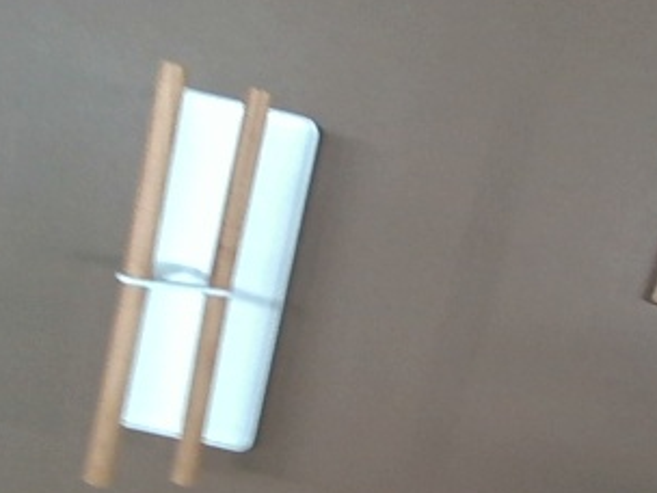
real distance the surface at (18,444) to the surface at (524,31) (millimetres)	465
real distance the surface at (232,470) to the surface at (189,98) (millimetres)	263
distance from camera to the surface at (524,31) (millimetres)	591
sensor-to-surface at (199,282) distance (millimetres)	552
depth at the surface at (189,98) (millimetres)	591
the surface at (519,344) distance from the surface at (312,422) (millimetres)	161
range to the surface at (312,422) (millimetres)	608
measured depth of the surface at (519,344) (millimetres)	595
